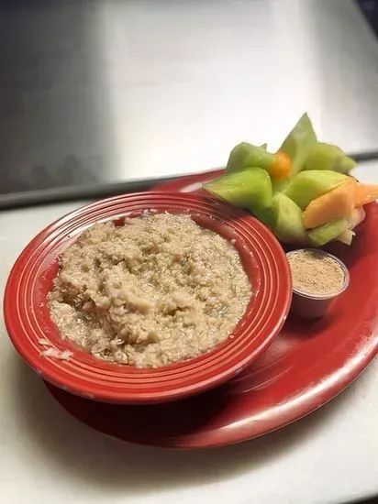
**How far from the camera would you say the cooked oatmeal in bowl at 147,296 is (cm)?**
63.0 cm

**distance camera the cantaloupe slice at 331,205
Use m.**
0.685 m

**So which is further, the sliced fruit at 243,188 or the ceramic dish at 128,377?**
the sliced fruit

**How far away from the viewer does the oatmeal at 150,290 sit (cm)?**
64.1 cm

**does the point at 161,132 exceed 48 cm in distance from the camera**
yep

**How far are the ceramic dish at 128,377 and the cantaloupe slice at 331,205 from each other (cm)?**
19.1 cm

